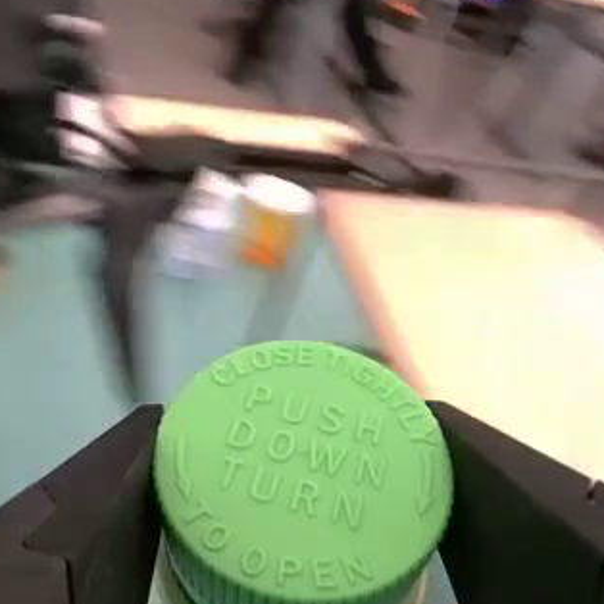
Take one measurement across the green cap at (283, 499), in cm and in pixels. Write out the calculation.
Actual size ≈ 3.9 cm
Edges: (160, 499), (451, 499)
Apparent size = 451 − 160 = 291 px
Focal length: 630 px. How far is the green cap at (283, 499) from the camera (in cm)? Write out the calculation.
Distance = focal length × actual size ÷ apparent size = 630 × 3.9 ÷ 291 = 8.4 cm
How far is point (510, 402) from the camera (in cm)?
27.7
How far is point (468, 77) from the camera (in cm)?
341.8
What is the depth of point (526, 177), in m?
2.75
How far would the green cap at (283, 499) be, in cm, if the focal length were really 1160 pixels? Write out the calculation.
Distance = focal length × actual size ÷ apparent size = 1160 × 3.9 ÷ 291 = 15.5 cm
